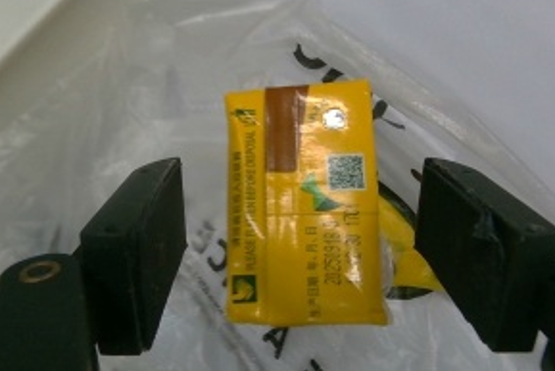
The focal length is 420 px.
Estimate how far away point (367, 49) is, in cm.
23.0
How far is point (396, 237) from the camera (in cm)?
20.3
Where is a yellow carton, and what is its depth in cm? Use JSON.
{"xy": [302, 166], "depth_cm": 10.8}
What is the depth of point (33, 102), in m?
0.174
